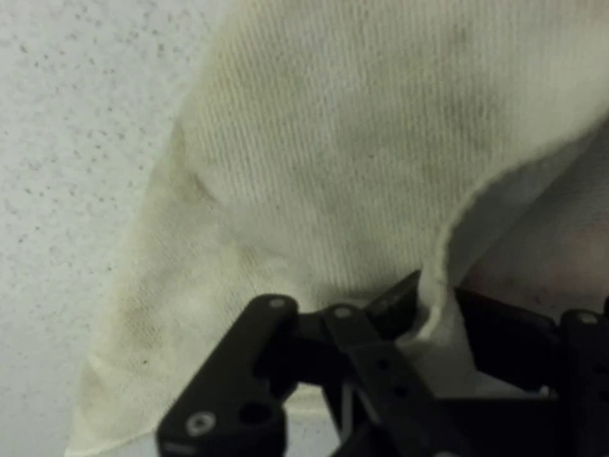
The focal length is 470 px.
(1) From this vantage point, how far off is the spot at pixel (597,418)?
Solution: Somewhere near 7.6 cm.
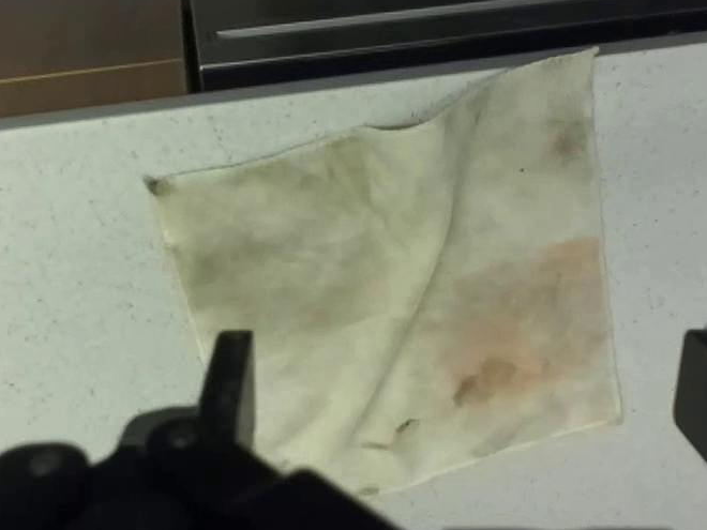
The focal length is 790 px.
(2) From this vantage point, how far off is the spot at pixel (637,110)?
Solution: Somewhere near 49.3 cm.
